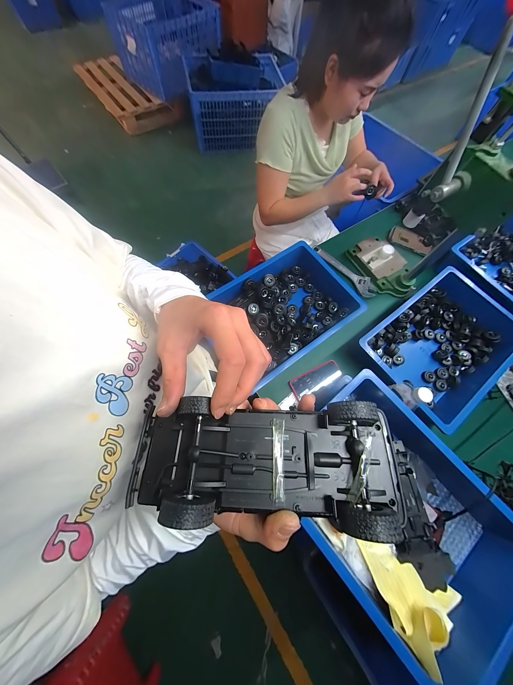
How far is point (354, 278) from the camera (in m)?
0.792
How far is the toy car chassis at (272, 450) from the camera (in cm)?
16.5
